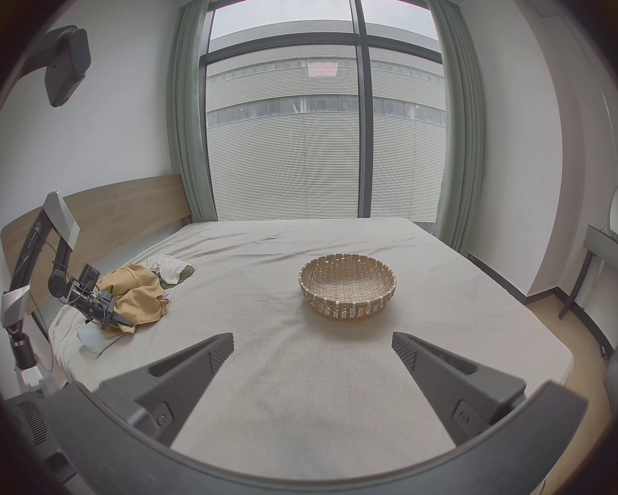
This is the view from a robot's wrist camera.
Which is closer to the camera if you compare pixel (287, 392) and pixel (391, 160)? pixel (287, 392)
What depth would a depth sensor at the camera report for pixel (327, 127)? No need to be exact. 1239 millimeters
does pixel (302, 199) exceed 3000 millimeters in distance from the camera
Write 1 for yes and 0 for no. 0
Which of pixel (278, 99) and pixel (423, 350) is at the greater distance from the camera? pixel (278, 99)
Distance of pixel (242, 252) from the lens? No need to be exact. 812 millimeters
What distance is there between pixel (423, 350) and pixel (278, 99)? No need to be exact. 1709 millimeters
